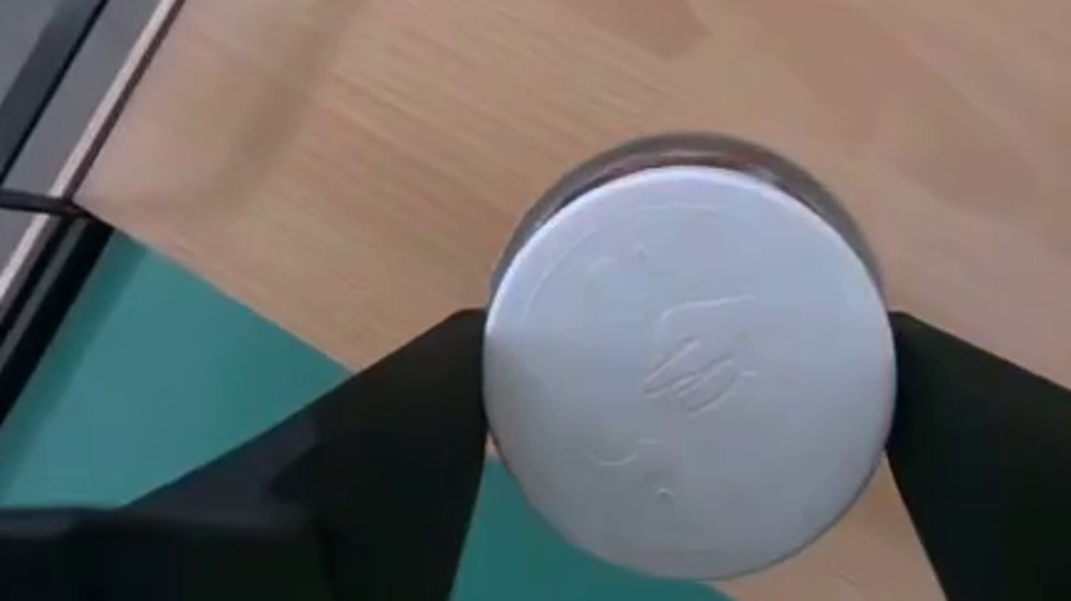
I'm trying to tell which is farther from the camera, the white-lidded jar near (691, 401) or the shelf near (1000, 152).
The shelf is further.
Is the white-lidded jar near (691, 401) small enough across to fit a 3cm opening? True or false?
false
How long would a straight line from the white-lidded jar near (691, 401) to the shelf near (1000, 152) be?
~14.7cm
